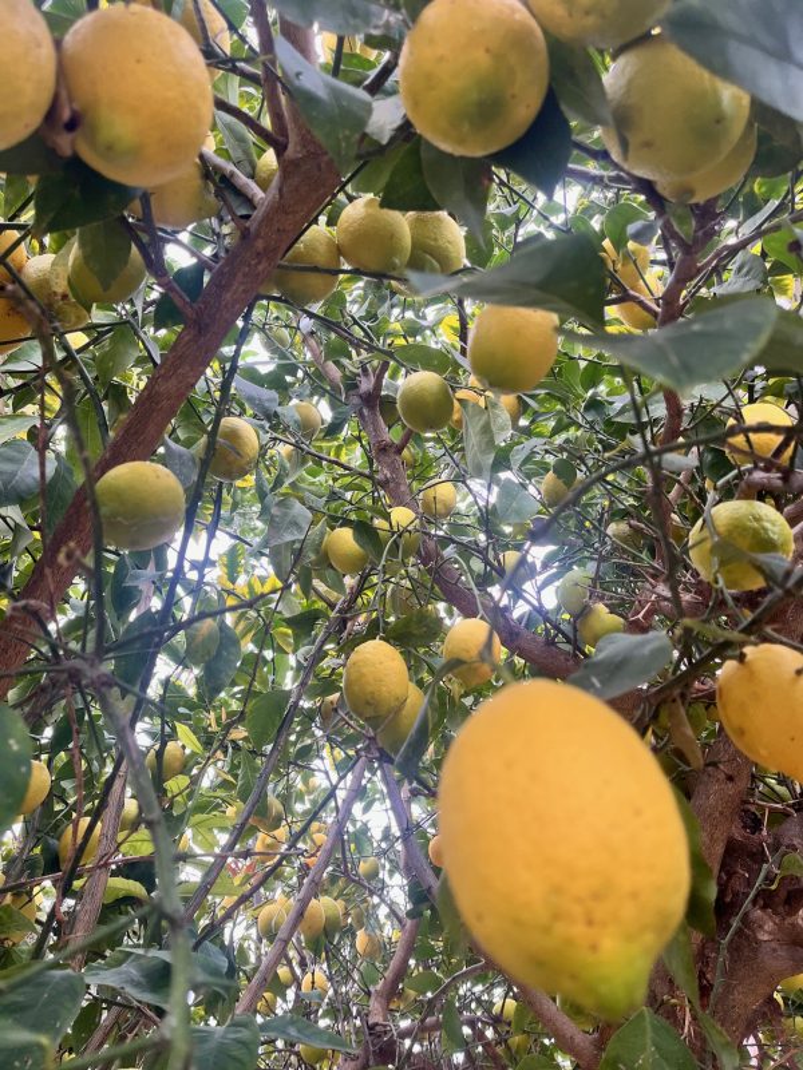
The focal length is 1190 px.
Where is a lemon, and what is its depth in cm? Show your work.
Location: (569, 847)
Opposite edges: (513, 686), (617, 1018)
Size in pixels = √((617 − 513)² + (1018 − 686)²) = 348 px
Real size ≈ 9.2 cm
Depth = focal length × real size ÷ size in pixels = 1190 × 9.2 ÷ 348 = 31.5 cm
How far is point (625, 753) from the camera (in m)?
0.33
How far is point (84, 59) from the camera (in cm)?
42.0
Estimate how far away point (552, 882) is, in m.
0.31
